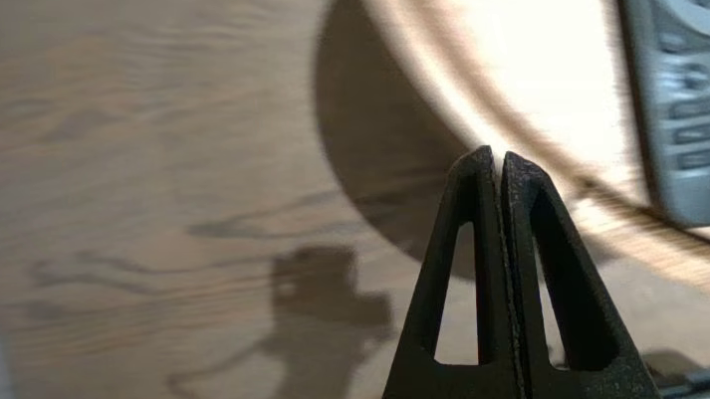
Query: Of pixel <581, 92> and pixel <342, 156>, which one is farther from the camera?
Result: Pixel <342, 156>
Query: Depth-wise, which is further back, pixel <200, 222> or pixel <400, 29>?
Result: Pixel <200, 222>
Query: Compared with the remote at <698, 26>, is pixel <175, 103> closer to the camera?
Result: No
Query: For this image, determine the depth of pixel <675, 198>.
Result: 21.8 centimetres
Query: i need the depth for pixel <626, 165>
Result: 23.4 centimetres
